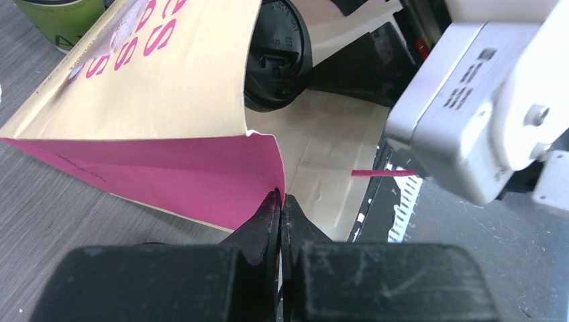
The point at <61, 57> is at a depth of 335 mm.
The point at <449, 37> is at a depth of 85 mm.
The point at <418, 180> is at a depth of 456 mm.
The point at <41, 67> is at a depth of 326 mm.
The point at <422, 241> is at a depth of 428 mm.
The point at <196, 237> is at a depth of 333 mm.
